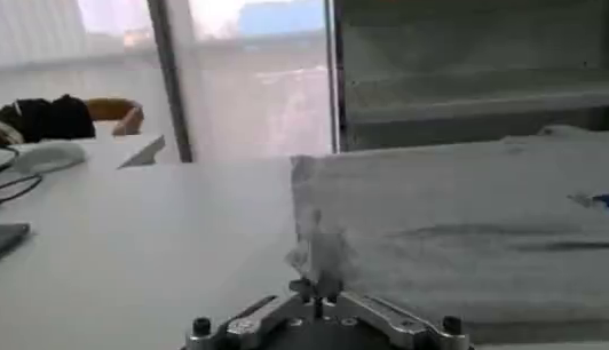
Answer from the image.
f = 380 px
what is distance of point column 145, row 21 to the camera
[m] 1.61m.
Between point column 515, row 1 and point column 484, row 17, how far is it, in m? 0.10m.
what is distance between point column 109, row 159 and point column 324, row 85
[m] 1.15m.
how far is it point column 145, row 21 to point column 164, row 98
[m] 0.33m.
